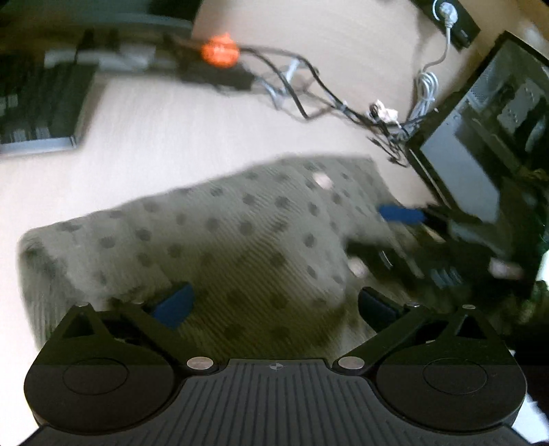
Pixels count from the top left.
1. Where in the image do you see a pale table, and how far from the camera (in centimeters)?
column 192, row 137, 24.7 cm
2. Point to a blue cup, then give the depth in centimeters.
Can't see any blue cup
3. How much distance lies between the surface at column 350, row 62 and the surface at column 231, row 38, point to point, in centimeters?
21.7 cm
